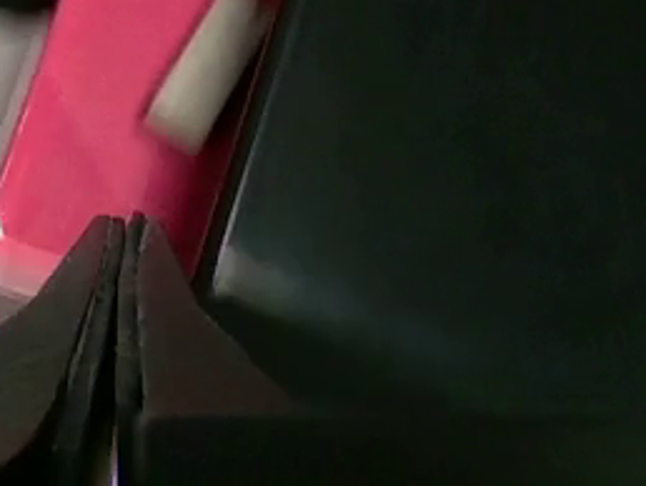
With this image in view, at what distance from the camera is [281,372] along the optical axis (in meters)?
0.265

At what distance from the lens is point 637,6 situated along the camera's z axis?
0.331 meters

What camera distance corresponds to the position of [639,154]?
0.319m

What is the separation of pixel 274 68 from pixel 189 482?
0.244m

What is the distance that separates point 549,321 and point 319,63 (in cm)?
9.8

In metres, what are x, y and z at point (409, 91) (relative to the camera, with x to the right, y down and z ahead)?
(0.024, -0.044, 0.287)

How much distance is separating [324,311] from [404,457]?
0.230m

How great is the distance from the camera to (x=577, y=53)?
31.6 cm

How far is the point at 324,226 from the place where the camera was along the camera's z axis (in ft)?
0.880

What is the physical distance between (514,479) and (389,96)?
0.834 feet

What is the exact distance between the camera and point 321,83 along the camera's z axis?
0.275 metres

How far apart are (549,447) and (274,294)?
0.224 m

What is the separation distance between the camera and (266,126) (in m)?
0.265

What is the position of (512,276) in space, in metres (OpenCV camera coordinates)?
(0.052, 0.009, 0.291)

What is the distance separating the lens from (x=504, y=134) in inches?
11.75

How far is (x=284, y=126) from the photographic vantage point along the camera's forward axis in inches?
10.54

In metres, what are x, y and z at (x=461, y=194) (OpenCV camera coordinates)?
(0.039, -0.015, 0.289)
